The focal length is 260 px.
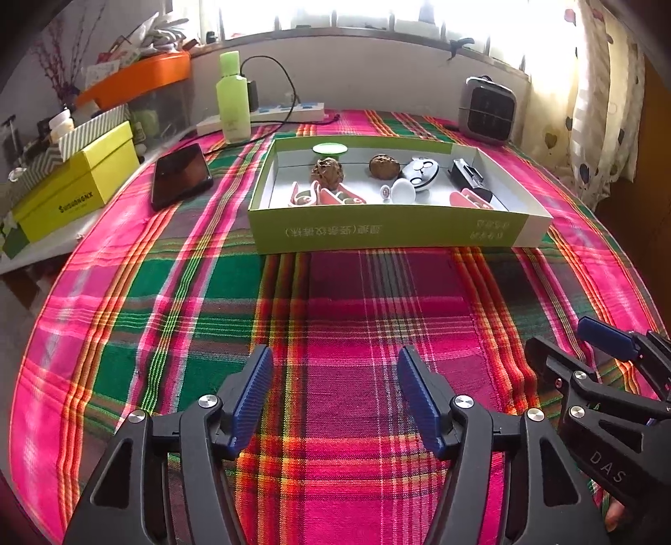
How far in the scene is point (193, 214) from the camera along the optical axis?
0.680 feet

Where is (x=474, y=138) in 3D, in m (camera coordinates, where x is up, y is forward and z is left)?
(0.285, 0.391, -0.271)

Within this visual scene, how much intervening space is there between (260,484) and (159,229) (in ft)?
0.72

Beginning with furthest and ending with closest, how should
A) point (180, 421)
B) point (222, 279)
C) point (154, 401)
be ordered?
1. point (222, 279)
2. point (154, 401)
3. point (180, 421)

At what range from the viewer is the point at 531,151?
1.717 ft

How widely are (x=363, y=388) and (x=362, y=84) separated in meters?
0.66

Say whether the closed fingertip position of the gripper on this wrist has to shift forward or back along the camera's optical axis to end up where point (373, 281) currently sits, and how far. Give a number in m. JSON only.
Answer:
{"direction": "forward", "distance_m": 0.025}

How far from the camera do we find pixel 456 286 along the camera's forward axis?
154mm

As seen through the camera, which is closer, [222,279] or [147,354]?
[147,354]

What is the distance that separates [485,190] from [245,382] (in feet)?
0.81

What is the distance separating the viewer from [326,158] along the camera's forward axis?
208 millimetres

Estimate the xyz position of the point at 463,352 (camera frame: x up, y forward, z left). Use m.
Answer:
(-0.036, 0.124, -0.069)

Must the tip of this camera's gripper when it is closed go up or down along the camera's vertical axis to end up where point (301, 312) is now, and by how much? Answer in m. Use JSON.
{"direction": "up", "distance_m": 0.019}

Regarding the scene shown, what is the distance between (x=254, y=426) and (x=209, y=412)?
0.066ft

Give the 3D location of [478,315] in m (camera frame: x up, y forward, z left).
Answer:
(-0.019, 0.139, -0.087)

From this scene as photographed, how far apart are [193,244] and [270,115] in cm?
34.2

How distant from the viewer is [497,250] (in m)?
0.18

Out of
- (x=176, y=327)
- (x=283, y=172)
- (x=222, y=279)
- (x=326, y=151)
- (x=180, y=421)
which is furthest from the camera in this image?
(x=283, y=172)

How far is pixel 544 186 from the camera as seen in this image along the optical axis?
28.5cm

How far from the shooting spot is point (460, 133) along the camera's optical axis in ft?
1.33

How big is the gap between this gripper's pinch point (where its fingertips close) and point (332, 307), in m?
0.03

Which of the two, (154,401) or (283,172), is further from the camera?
(283,172)

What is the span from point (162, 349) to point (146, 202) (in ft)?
0.70

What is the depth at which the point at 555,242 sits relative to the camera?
0.19 m

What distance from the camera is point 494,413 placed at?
0.219 ft

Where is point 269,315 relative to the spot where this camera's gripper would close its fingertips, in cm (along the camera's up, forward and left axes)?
(1.8, 0.9, 3.7)

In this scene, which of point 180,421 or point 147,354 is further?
point 147,354
